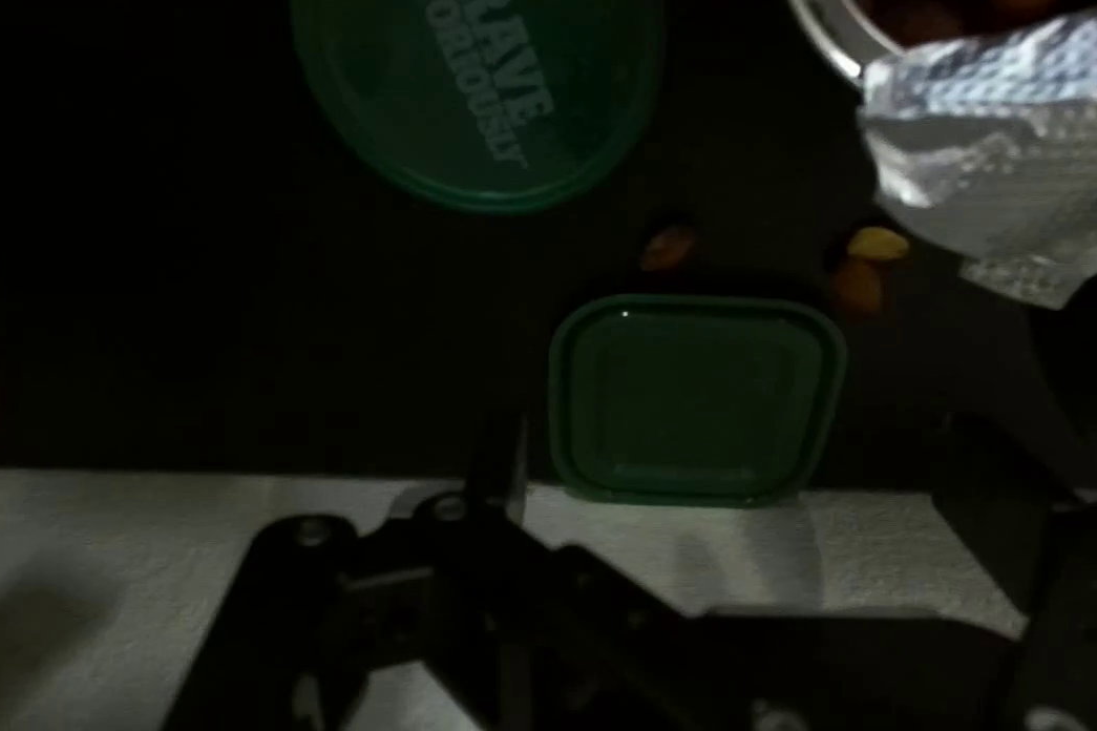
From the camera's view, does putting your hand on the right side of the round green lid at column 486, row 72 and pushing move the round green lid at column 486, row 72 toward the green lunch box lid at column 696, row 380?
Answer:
No
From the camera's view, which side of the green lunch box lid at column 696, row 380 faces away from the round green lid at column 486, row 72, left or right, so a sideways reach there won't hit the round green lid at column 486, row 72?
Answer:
Right
